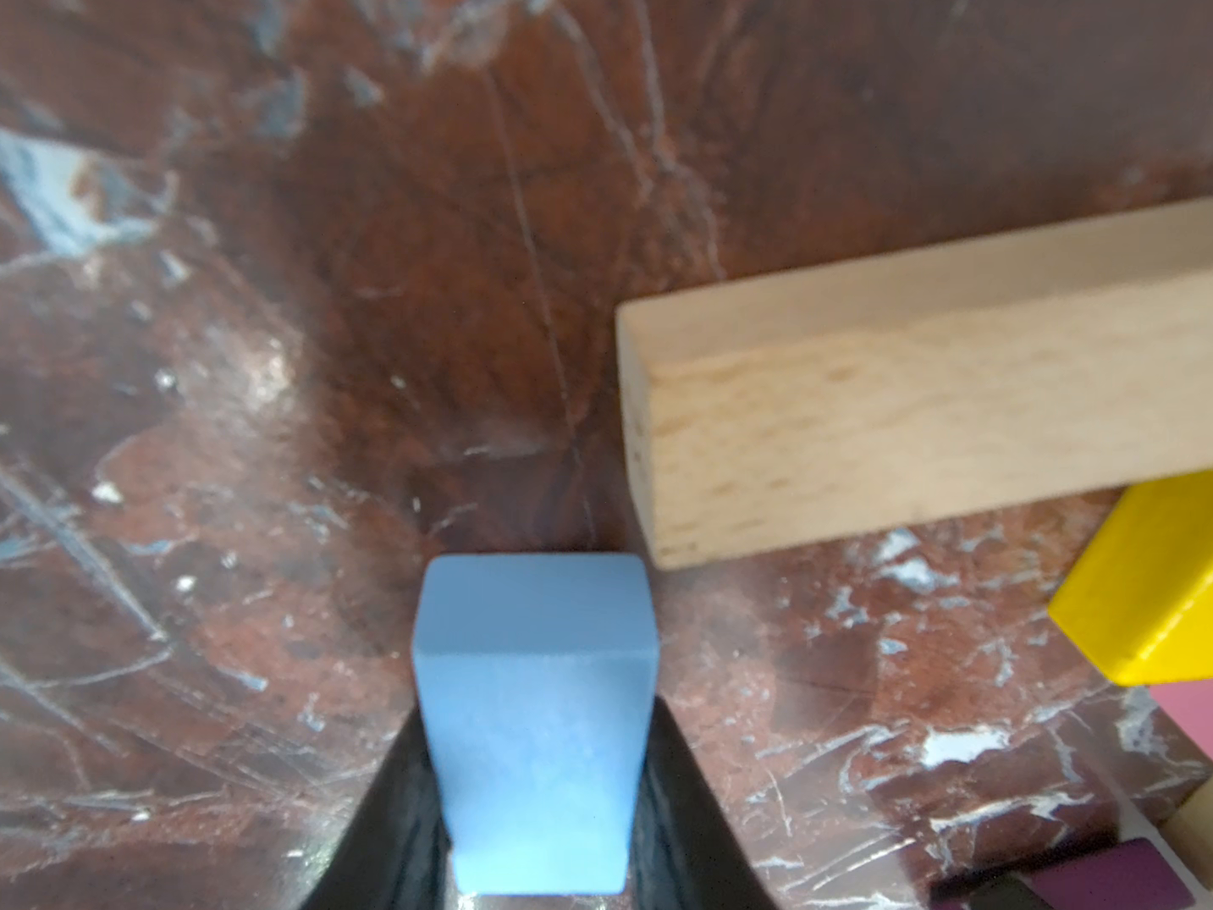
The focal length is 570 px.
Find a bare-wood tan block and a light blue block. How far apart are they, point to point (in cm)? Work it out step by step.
Bare-wood tan block: at (958, 377), depth ≈ 5.2 cm
Light blue block: at (535, 631), depth ≈ 6.8 cm
Gap in the image plane ≈ 4.8 cm
Depth gap = 6.8 − 5.2 = 1.6 cm
Total distance = √(gap in the image plane² + depth gap²) = √(4.8² + 1.6²) = 5.1 cm
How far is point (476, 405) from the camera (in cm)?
6.6
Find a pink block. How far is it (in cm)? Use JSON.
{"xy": [1212, 706], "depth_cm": 10.5}
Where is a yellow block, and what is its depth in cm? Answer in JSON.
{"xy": [1212, 579], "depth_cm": 7.5}
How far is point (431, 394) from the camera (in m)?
0.065
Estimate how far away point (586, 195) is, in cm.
5.5
